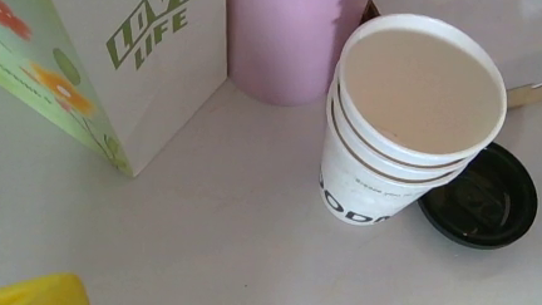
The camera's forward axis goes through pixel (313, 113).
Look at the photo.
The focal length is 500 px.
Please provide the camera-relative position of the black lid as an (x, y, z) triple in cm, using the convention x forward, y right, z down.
[37.0, 13.0, 7.2]

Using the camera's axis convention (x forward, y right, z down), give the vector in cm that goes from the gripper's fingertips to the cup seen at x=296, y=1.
[20.4, -1.2, -10.2]

